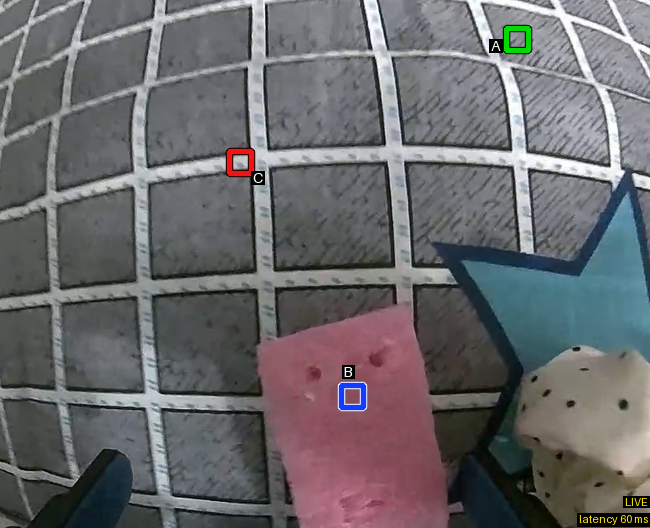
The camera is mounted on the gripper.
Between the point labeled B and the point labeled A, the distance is 5.1 inches.
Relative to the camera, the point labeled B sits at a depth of 3.3 inches.
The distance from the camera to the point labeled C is 4.3 inches.
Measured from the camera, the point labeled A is 4.3 inches away.
